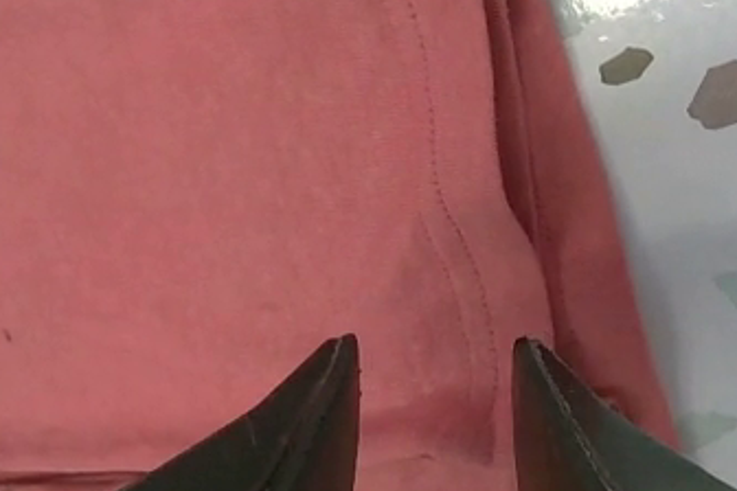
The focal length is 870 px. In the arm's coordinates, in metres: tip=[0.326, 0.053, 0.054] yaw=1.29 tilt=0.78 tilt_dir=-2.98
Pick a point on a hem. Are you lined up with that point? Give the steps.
Hem: at (446, 200)
Going straight down, the gripper lands at: (501, 311)
Gap right in the picture ≈ -0.012 m
Gap up in the picture ≈ 0.024 m
Picture right, in the arm's axes = (cos(yaw), sin(yaw)) = (cos(1.29), sin(1.29)) = (0.277, 0.961)
Picture up, in the arm's axes = (-sin(yaw), cos(yaw)) = (-0.961, 0.277)
Move = gap right * picture right + gap up * picture up = -0.012 * (0.277, 0.961) + 0.024 * (-0.961, 0.277) = (-0.026, -0.005) m
Target = tip + move = (0.326, 0.053) + (-0.026, -0.005) = (0.300, 0.048) m
Length of the move = sqrt((-0.026)^2 + (-0.005)^2) = 0.026 m
Lined up (within 0.02 m)? 0.026 >= 0.02, so no
